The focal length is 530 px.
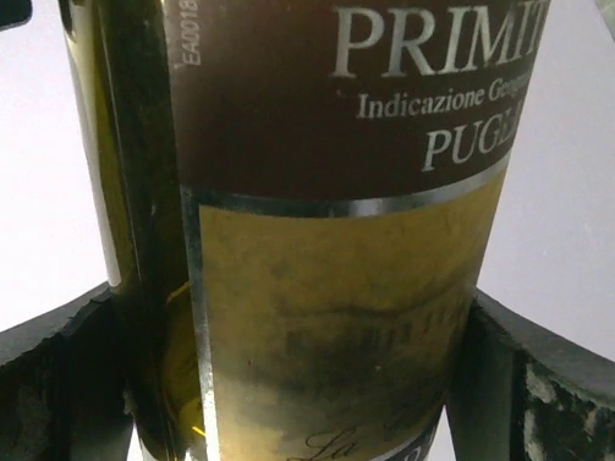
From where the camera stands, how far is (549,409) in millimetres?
78

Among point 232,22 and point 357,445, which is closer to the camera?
point 232,22

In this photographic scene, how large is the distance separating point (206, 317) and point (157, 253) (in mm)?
14

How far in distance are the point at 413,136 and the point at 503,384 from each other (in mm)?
51

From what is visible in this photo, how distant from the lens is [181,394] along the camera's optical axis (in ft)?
0.337

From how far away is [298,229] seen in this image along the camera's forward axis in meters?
0.082

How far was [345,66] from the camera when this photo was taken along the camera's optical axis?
71mm

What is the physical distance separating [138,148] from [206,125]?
0.014 m

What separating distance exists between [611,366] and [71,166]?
64.6 cm

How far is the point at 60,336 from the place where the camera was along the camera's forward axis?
0.092 meters

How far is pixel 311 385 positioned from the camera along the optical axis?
94 mm

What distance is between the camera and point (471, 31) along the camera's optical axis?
0.238ft

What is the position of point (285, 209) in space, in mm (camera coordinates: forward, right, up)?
(80, -3, 3)

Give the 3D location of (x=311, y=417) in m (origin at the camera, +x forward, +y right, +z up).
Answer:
(0.097, 0.001, -0.034)

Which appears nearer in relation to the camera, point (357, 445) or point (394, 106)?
point (394, 106)

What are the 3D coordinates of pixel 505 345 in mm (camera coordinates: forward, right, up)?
(95, 36, -21)

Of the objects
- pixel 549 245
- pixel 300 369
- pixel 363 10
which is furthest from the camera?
pixel 549 245

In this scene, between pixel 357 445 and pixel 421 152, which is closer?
pixel 421 152

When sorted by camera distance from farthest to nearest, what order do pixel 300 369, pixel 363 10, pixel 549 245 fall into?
pixel 549 245 → pixel 300 369 → pixel 363 10

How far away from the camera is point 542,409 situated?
8.1 cm

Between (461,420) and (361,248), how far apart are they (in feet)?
0.216

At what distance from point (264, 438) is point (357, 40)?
0.237 ft

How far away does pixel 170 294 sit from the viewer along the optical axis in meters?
0.093
